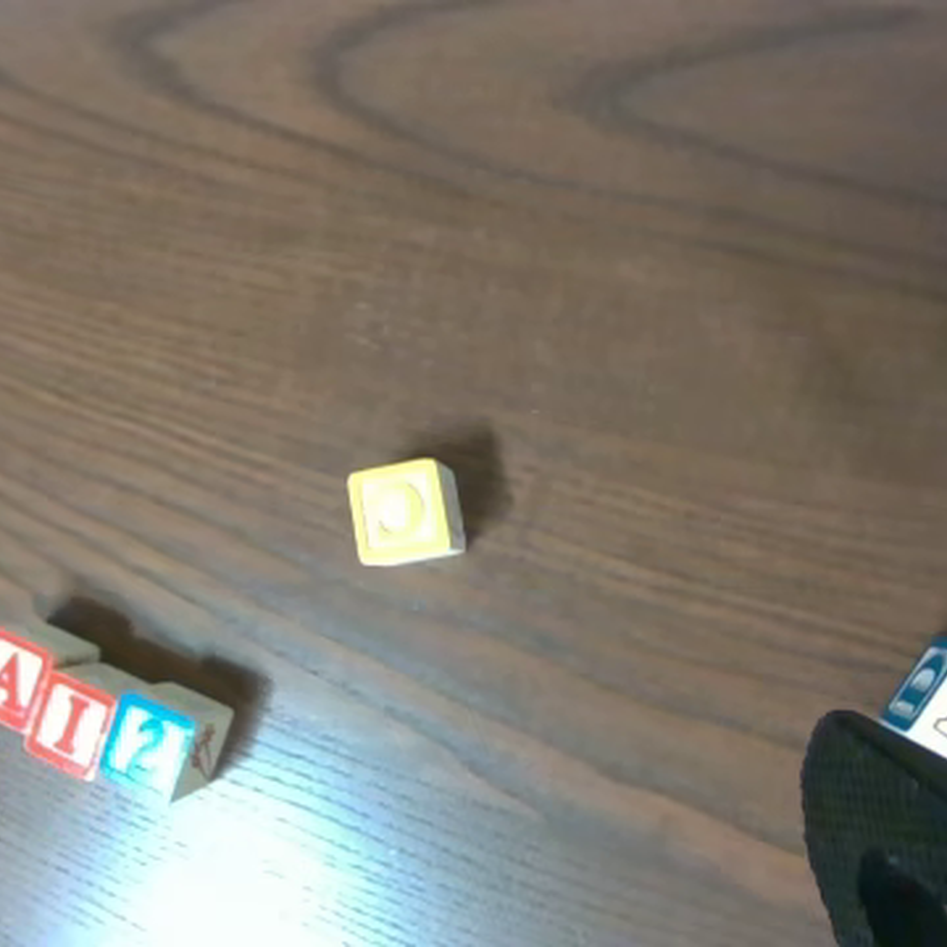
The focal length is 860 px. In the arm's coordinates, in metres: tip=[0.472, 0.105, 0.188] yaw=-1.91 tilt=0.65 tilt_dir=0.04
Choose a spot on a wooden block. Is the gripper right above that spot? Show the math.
Wooden block: at (24, 653)
Where the gripper would land: (544, 673)
Error right in the image ≈ -0.180 m
Error up in the image ≈ 0.004 m
Image right, in the arm's axes = (cos(yaw), sin(yaw)) = (cos(-1.91), sin(-1.91)) = (-0.333, -0.943)
Image up, in the arm's axes = (-sin(yaw), cos(yaw)) = (0.943, -0.333)
Move = error right × image right + error up × image up = -0.180 × (-0.333, -0.943) + 0.004 × (0.943, -0.333) = (0.064, 0.168) m
Goal = tip + move = (0.472, 0.105) + (0.064, 0.168) = (0.536, 0.273) m
Length of the move = √(0.064² + 0.168²) = 0.180 m
Lined up (within 0.02 m)? 0.180 ≥ 0.02, so no
